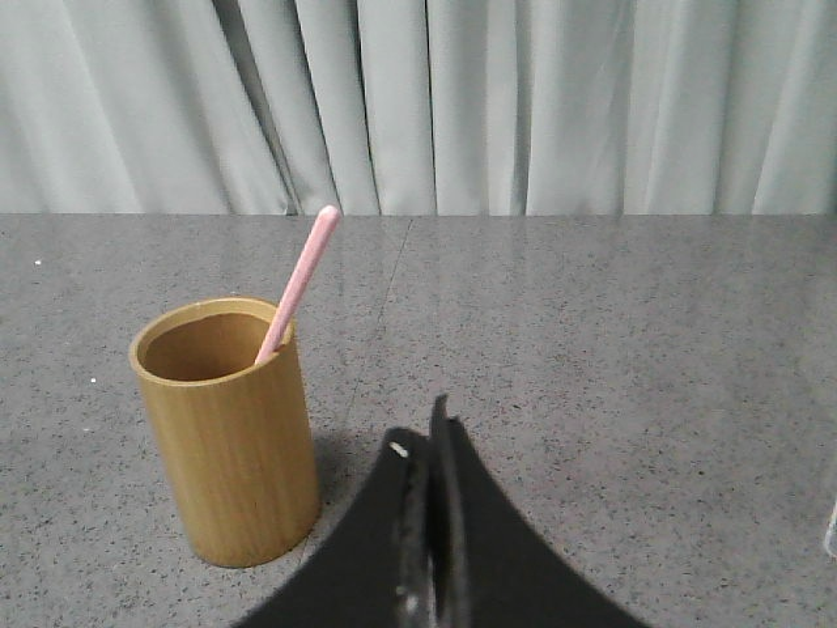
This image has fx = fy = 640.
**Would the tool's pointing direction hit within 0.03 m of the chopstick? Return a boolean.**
false

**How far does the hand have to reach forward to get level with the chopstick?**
0.177 m

